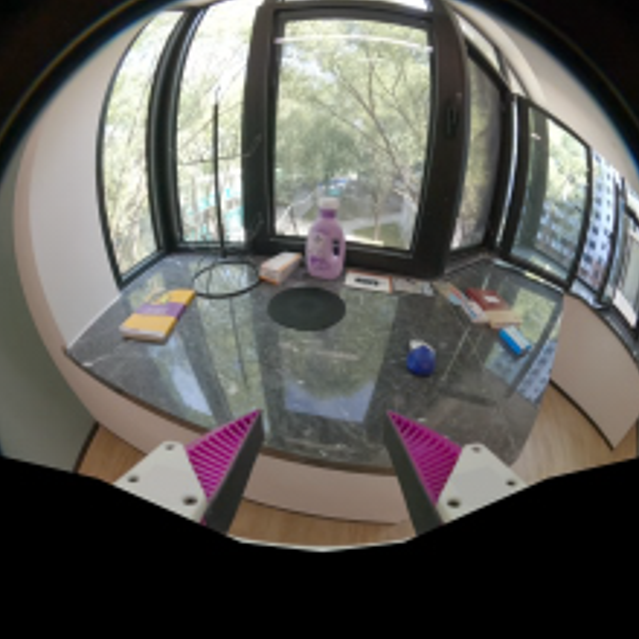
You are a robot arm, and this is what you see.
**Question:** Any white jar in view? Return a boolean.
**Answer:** False

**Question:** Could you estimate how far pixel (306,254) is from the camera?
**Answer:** Somewhere near 85.1 centimeters.

